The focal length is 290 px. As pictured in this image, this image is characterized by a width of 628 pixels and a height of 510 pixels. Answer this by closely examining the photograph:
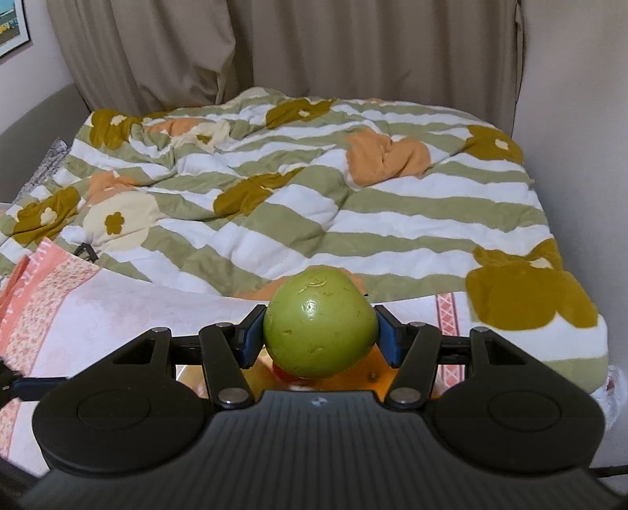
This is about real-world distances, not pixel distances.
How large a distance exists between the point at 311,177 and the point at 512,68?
2.915ft

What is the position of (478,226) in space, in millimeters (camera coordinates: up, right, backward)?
(30, 324, -529)

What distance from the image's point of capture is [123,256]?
0.580 metres

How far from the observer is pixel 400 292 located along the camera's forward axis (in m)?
0.399

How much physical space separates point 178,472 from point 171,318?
0.866ft

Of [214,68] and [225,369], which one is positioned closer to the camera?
[225,369]

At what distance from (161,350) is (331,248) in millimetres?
481

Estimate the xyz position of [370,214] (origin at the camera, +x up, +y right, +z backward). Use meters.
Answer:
(0.057, 0.110, -0.611)

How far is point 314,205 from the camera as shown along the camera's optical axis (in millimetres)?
584

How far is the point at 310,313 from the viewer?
111 mm

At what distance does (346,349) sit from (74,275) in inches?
17.05

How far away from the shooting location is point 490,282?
366 mm

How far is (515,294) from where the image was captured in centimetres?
33.0

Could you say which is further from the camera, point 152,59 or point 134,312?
point 152,59

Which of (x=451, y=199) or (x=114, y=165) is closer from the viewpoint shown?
(x=451, y=199)

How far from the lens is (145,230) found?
2.092 feet

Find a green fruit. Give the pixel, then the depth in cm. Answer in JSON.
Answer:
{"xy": [320, 324], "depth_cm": 10.9}

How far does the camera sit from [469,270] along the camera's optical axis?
15.95 inches
